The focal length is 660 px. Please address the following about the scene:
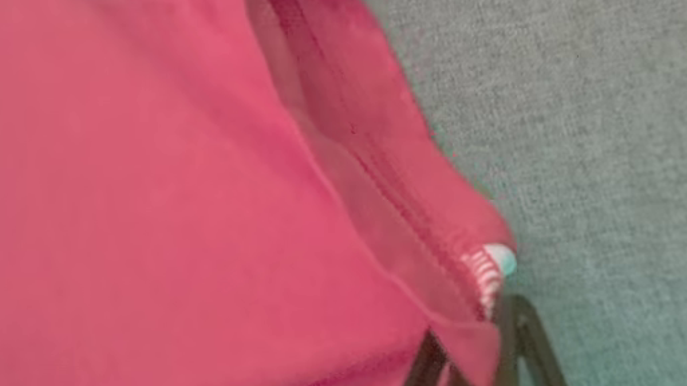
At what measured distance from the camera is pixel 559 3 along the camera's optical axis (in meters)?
0.173

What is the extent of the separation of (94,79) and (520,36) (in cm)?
10.8

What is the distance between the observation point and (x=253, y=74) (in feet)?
0.542

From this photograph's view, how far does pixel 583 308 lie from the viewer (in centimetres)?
14.2

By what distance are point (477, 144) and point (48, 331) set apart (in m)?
0.108

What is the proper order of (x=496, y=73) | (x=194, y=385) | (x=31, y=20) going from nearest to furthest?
(x=194, y=385), (x=496, y=73), (x=31, y=20)

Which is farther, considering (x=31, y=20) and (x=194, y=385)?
(x=31, y=20)

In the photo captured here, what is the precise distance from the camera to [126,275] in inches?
6.28

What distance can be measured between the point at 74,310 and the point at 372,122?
8.0 centimetres

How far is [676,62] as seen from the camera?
15.7cm

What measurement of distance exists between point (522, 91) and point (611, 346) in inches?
2.68

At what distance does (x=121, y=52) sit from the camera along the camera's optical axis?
182 mm

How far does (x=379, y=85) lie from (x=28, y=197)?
8.9 cm

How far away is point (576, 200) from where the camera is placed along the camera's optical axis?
15.2cm

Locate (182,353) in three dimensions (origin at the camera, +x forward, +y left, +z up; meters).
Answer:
(0.146, 0.033, -0.034)

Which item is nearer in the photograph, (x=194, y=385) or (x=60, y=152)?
(x=194, y=385)

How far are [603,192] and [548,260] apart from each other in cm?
2.1

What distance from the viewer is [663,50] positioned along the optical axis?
0.524 feet

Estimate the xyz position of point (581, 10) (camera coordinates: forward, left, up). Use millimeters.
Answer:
(171, -62, 48)

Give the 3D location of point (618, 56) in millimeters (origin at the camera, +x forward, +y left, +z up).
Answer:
(163, -69, 35)

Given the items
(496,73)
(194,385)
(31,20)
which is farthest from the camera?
(31,20)

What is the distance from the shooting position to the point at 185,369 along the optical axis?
0.473 feet

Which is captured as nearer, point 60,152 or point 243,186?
point 243,186
